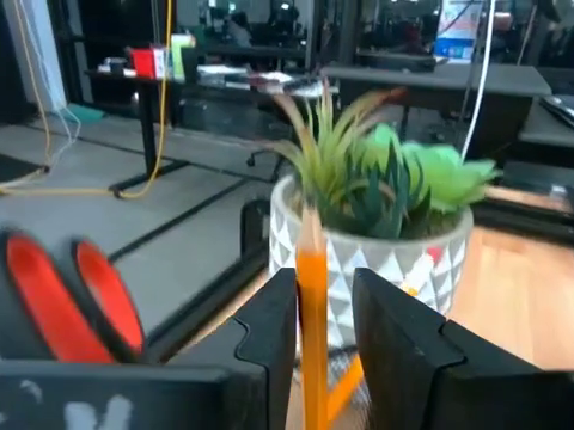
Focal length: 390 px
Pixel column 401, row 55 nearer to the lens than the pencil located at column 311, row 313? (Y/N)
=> N.
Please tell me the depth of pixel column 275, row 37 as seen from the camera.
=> ~131.2 inches.
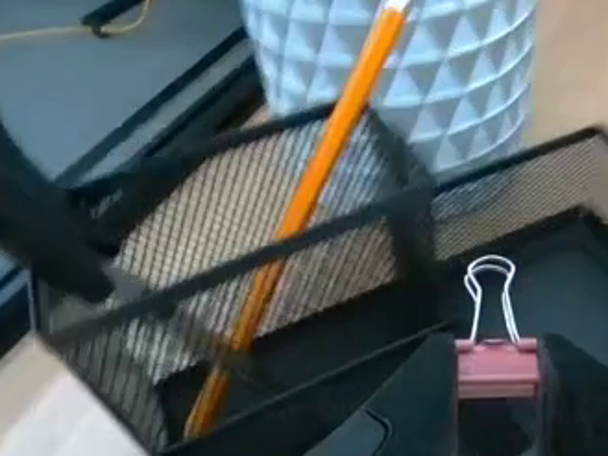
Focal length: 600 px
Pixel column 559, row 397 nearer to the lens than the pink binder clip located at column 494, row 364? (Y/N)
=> Y.
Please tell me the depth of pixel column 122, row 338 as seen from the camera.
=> ~6.1 inches.
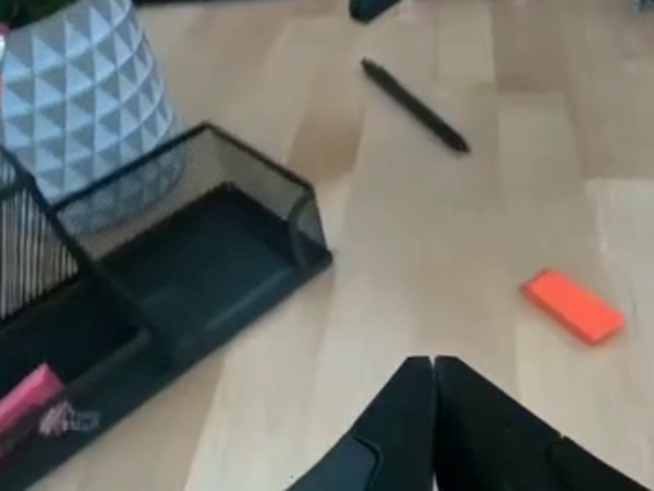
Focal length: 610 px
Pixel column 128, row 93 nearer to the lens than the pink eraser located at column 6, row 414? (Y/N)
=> N.
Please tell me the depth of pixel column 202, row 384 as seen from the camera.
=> ~11.5 inches.
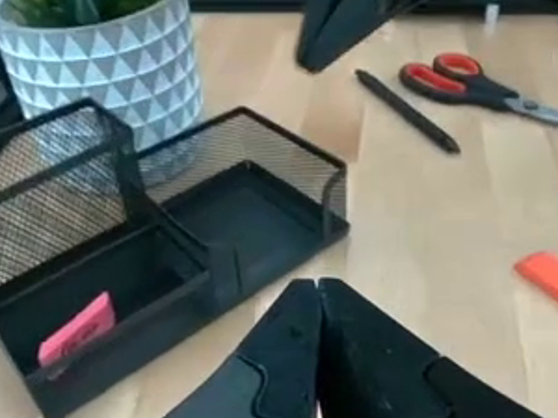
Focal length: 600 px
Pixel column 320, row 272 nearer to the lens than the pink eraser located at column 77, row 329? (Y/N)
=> N.
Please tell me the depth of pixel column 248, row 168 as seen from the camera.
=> ~17.1 inches.
